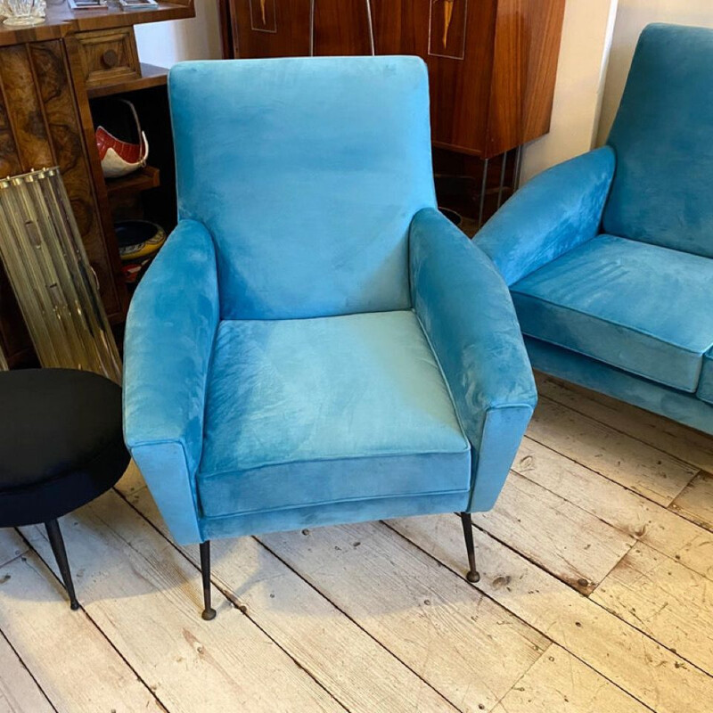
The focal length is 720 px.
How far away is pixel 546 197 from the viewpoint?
1.78 m

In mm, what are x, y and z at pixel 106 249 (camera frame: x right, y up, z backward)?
(-672, 286, -1932)

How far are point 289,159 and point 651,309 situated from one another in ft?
2.76

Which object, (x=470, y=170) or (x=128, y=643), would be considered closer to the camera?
(x=128, y=643)

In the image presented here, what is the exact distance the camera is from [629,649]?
1.33 metres

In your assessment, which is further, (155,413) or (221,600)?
(221,600)

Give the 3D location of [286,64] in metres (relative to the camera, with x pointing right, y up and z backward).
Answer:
(-0.15, 0.61, -1.51)

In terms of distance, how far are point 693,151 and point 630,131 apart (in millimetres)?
186

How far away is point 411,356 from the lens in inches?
55.8

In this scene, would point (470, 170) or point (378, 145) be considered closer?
point (378, 145)

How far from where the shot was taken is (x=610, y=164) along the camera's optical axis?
1.92 meters

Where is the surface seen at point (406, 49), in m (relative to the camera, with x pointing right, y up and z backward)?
(0.16, 0.95, -2.23)

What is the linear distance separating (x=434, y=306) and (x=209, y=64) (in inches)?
27.1

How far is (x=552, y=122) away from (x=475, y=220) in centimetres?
55

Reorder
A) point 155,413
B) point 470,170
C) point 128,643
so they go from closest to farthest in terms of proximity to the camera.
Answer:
point 155,413 < point 128,643 < point 470,170

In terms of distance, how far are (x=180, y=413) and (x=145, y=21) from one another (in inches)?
48.2

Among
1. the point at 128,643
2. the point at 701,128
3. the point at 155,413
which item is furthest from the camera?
the point at 701,128

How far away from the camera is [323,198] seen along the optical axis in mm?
1563

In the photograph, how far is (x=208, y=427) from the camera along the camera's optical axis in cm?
127

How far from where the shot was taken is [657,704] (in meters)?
1.24

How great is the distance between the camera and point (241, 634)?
1372 mm

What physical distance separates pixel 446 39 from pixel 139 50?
1114 mm

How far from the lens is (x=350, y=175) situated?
1563 millimetres
